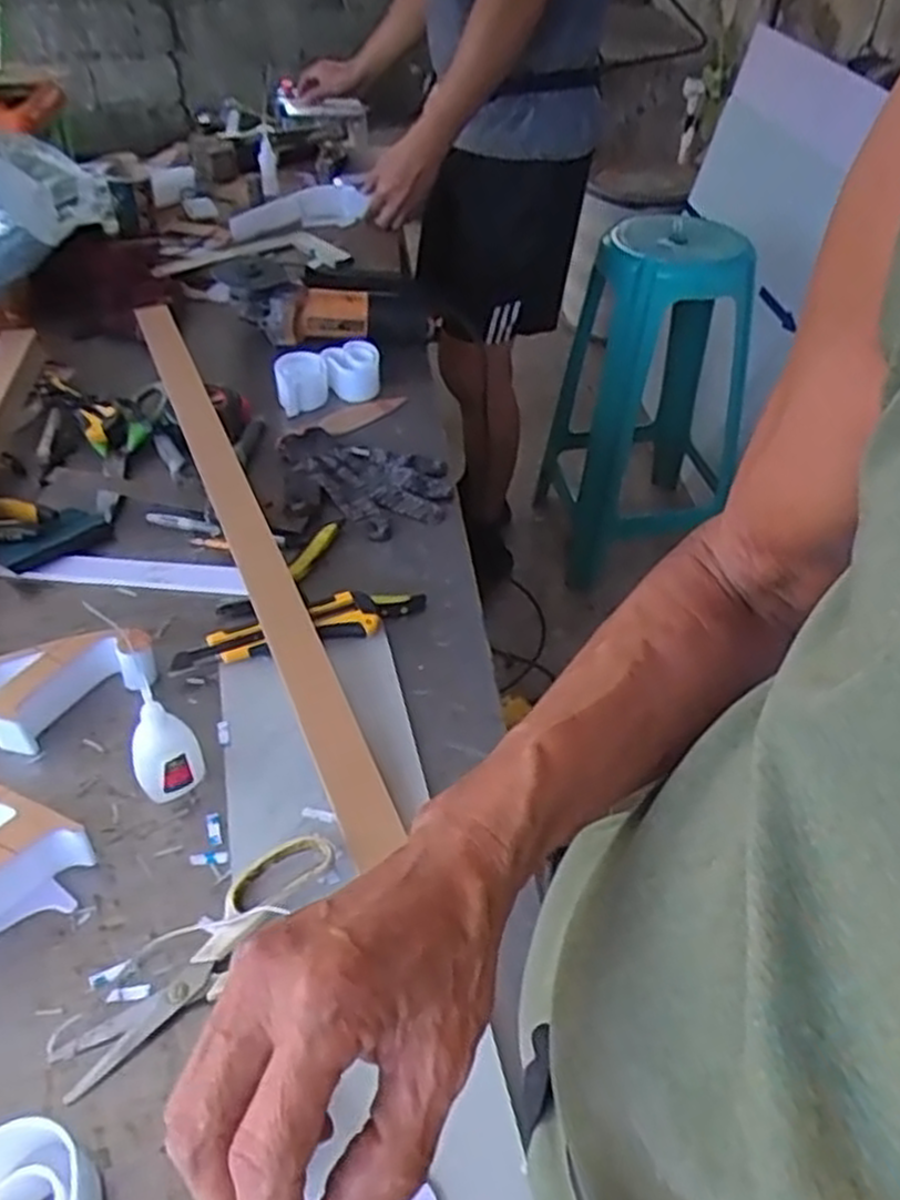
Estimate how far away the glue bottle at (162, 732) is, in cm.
57.4
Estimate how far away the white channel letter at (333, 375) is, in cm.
100.6
